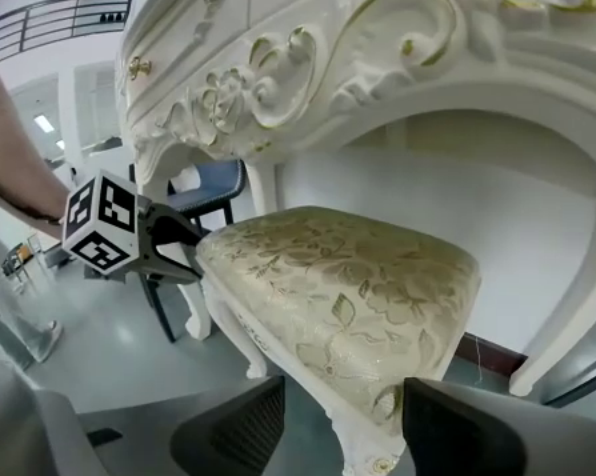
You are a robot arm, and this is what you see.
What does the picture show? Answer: A cushioned floral stool sits under an ornate white table with gold accents, while a gripper with a black-and-white marker cube reaches in from the left and another gripper's jaws are in the foreground.
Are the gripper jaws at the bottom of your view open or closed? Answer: They are open.
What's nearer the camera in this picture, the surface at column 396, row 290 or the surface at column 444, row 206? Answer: surface at column 396, row 290
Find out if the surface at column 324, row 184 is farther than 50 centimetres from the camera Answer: yes
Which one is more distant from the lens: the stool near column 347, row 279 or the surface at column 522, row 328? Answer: surface at column 522, row 328
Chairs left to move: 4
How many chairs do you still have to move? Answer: 4 chairs
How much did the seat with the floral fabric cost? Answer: I can't tell the price of the floral seat from this photo.
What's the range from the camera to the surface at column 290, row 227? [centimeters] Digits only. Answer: 27.8
